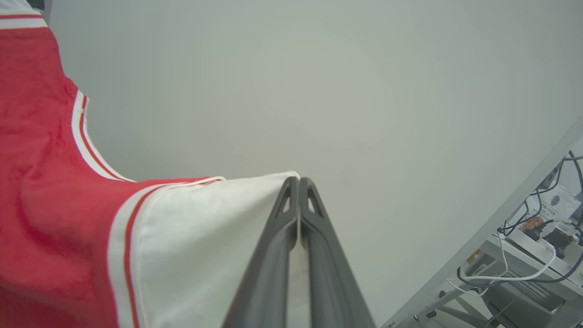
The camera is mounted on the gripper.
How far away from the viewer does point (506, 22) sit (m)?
About 0.314 m.

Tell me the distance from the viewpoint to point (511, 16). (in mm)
The camera is 310 mm from point (511, 16).

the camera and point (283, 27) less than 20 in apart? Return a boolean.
True

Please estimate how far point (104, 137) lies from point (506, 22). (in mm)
approx 894 mm

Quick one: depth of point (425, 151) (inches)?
That's 15.2 in.

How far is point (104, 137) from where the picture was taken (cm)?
Somewhere near 59.9 cm.

